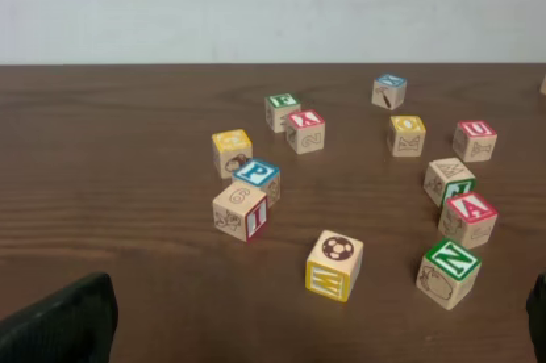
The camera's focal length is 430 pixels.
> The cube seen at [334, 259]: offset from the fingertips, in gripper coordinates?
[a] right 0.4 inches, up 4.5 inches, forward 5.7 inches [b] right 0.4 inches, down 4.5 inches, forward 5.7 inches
[b] right 0.4 inches, down 4.5 inches, forward 5.7 inches
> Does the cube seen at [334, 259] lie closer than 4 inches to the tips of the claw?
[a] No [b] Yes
[a] No
